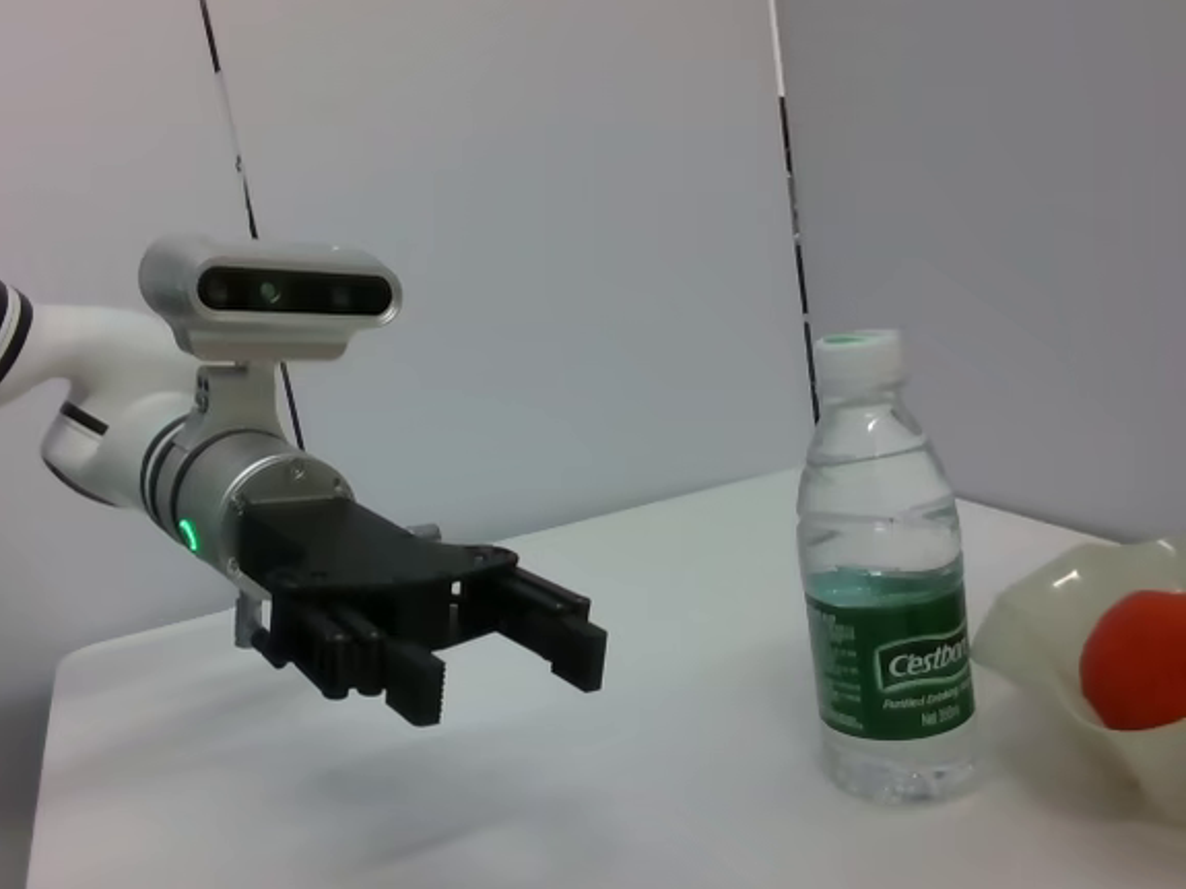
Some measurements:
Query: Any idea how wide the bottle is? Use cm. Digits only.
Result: 5.7
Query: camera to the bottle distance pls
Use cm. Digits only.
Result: 45.5
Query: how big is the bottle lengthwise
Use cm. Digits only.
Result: 17.8
